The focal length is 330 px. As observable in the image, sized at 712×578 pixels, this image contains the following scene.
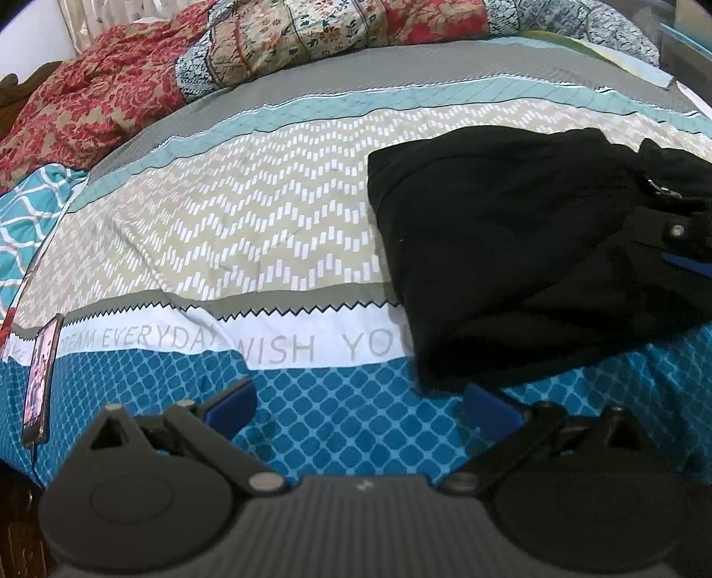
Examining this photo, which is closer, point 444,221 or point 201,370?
point 444,221

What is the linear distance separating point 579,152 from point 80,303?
0.46 metres

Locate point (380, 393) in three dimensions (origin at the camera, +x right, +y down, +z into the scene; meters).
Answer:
(0.009, 0.046, 0.168)

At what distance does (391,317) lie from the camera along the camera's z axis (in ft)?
0.64

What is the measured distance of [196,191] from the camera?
305 mm

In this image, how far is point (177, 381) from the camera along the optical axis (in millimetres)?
190

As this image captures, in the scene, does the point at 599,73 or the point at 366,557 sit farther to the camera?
the point at 599,73

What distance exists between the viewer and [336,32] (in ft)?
1.45

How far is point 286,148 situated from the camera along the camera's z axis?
32.6 centimetres

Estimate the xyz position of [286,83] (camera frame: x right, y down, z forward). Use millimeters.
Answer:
(-127, -367, 448)

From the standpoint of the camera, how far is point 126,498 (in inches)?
1.72

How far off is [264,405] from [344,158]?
0.773 feet

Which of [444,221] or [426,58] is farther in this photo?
[426,58]

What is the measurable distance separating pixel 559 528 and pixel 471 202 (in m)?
0.15

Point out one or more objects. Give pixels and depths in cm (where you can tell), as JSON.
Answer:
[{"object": "patterned bedspread", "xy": [249, 214], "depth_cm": 27.2}, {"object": "black pants", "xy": [503, 249], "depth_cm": 14.1}, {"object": "phone", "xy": [40, 378]}, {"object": "bunched floral quilt", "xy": [249, 49], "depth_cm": 44.2}]

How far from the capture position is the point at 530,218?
5.91 inches

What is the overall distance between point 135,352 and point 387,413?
19.2 centimetres

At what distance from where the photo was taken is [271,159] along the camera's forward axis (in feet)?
1.04
